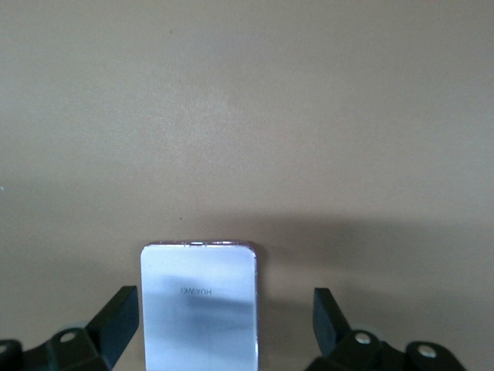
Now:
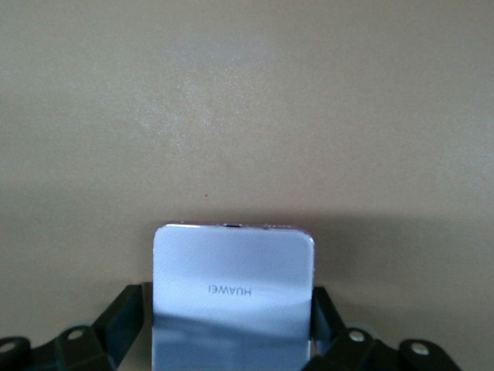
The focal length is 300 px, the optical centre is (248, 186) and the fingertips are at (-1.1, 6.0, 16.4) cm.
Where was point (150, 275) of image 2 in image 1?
[139, 280]
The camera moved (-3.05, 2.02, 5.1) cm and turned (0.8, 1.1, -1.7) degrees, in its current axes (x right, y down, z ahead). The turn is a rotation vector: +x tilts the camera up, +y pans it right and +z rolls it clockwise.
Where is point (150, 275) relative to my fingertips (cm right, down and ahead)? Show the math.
In image 1: (139, 280)
Lens distortion: small
With the camera's turn undone = (139, 280) rotated by (-0.8, -1.1, 1.7) degrees = (129, 282)
Parallax in x = 129 - 150 = -21 px
Pixels from centre = 129 - 248 = -119 px
Depth = (focal length * move right - pixels from centre * move ahead) / parallax = (300 * (-3.05) - (-119) * 5.1) / (-21) = (-915 - (-606.9)) / (-21) = -308.1 / (-21) = 14.7 cm
Right of the camera = (x - centre x) * depth / focal length = (150 - 248) * 14.7 / 300 = -4.8 cm
Down from the camera = (y - centre y) * depth / focal length = (275 - 186) * 14.7 / 300 = 4.4 cm
From the fingertips = (right, down, depth) - fingertips = (-4.8, 4.4, 14.7) - (-1.1, 6.0, 16.4) = (-3.7, -1.6, -1.7) cm
Between the fingers? no
